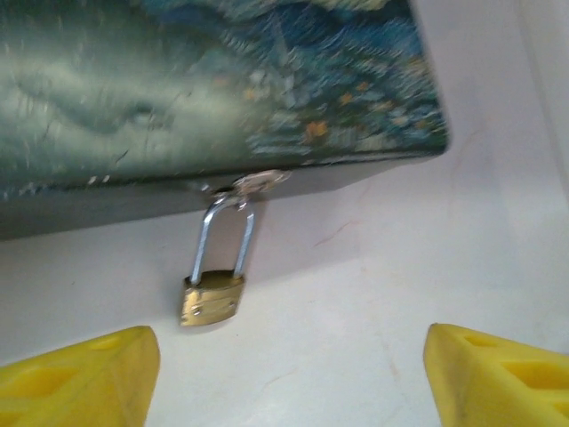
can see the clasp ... True
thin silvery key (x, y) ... Thin silvery key not visible
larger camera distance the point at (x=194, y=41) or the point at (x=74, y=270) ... The point at (x=74, y=270)
